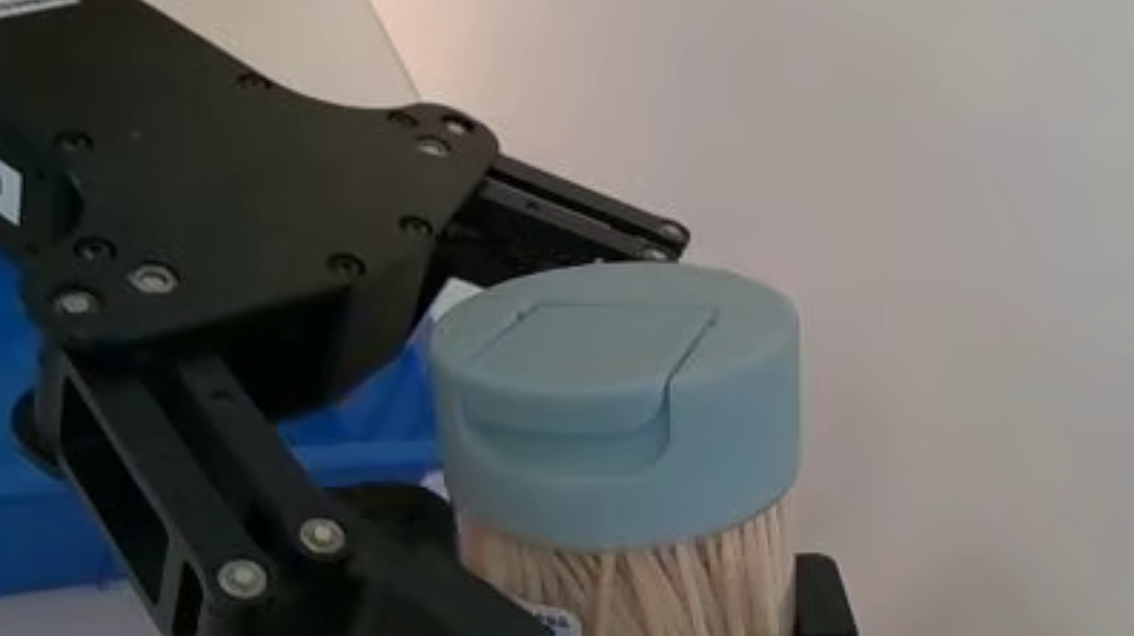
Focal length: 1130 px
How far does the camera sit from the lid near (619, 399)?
It's roughly 4.5 inches from the lens.

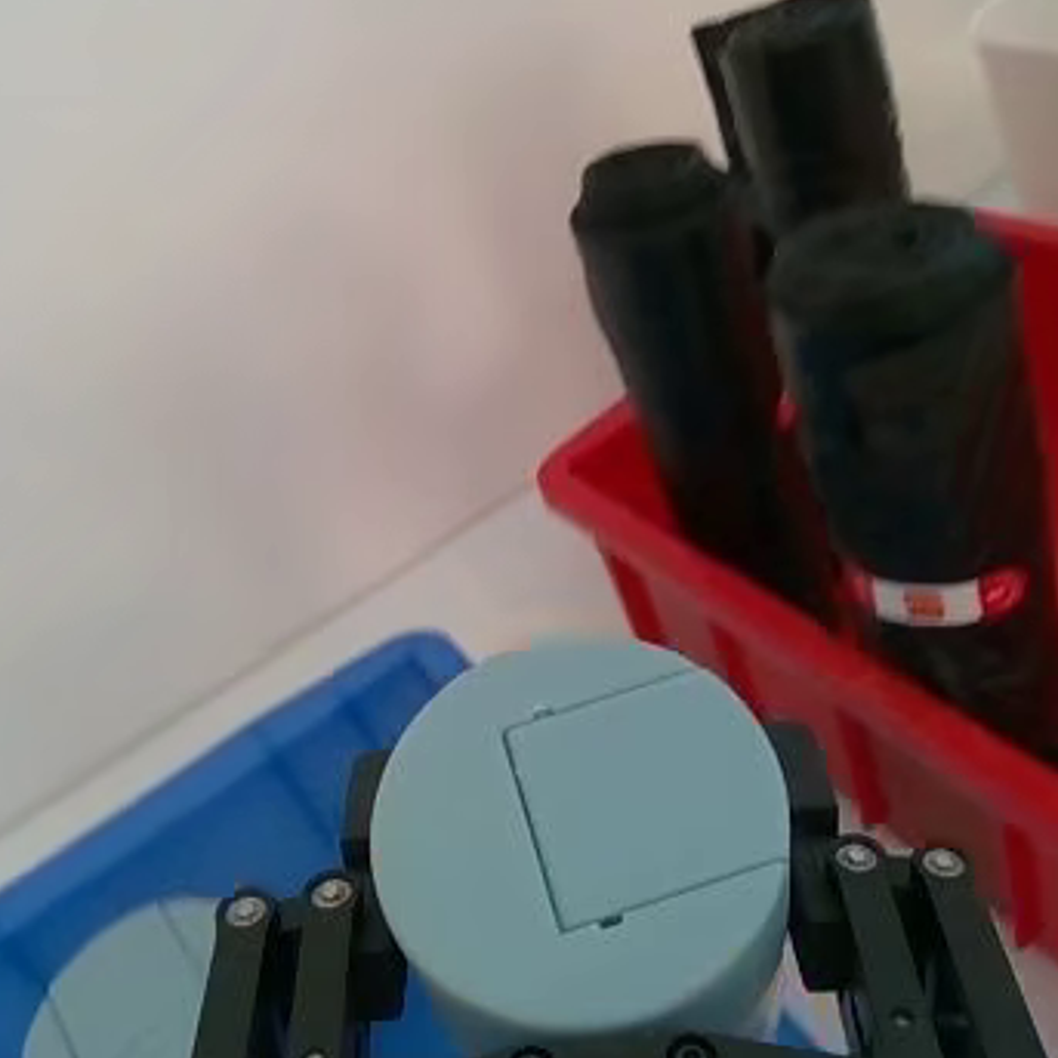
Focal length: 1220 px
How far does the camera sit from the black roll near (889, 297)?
It's roughly 7.9 inches from the lens.

